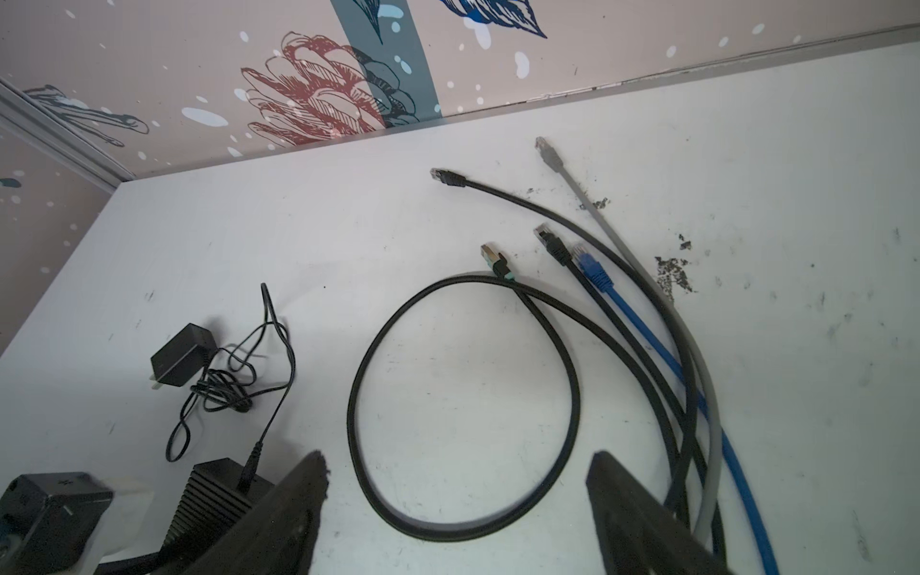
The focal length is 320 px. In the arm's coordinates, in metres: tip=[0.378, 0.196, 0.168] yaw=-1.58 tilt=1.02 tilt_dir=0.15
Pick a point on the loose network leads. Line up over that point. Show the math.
Loose network leads: at (642, 319)
Where the gripper would land: (511, 476)
Offset right in the image ≈ 0.110 m
Offset up in the image ≈ 0.097 m
Image right, in the arm's axes = (cos(yaw), sin(yaw)) = (cos(-1.58), sin(-1.58)) = (-0.009, -1.000)
Image up, in the arm's axes = (-sin(yaw), cos(yaw)) = (1.000, -0.009)
Move = offset right × image right + offset up × image up = 0.110 × (-0.009, -1.000) + 0.097 × (1.000, -0.009) = (0.096, -0.111) m
New position = tip + move = (0.378, 0.196) + (0.096, -0.111) = (0.474, 0.085) m
Length of the move = √(0.096² + (-0.111)²) = 0.147 m
Lined up before the move (within 0.02 m)? 0.147 ≥ 0.02, so no
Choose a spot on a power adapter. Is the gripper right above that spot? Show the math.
Power adapter: at (181, 355)
Where the gripper would land: (511, 476)
Offset right in the image ≈ -0.316 m
Offset up in the image ≈ 0.102 m
Image right, in the arm's axes = (cos(yaw), sin(yaw)) = (cos(-1.58), sin(-1.58)) = (-0.009, -1.000)
Image up, in the arm's axes = (-sin(yaw), cos(yaw)) = (1.000, -0.009)
Move = offset right × image right + offset up × image up = -0.316 × (-0.009, -1.000) + 0.102 × (1.000, -0.009) = (0.105, 0.315) m
New position = tip + move = (0.378, 0.196) + (0.105, 0.315) = (0.483, 0.511) m
Length of the move = √(0.105² + 0.315²) = 0.332 m
Lined up (within 0.02 m)? 0.332 ≥ 0.02, so no
